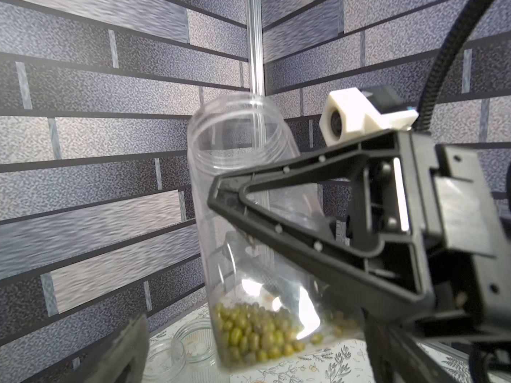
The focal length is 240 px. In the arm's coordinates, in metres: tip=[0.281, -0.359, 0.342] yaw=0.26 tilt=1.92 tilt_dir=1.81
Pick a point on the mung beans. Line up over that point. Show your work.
Mung beans: at (256, 333)
Going straight down, the gripper lands at: (254, 320)
Gap right in the image ~ 0.001 m
Gap up in the image ~ -0.012 m
Image right, in the arm's axes = (cos(yaw), sin(yaw)) = (cos(0.26), sin(0.26)) = (0.966, 0.257)
Image up, in the arm's axes = (-sin(yaw), cos(yaw)) = (-0.257, 0.966)
Move = gap right * image right + gap up * image up = 0.001 * (0.966, 0.257) + (-0.012) * (-0.257, 0.966) = (0.004, -0.011) m
New position = tip + move = (0.281, -0.359) + (0.004, -0.011) = (0.285, -0.370) m
Length of the move = sqrt(0.004**2 + (-0.011)**2) = 0.012 m
Already lined up (within 0.02 m)? 0.012 < 0.02, so yes
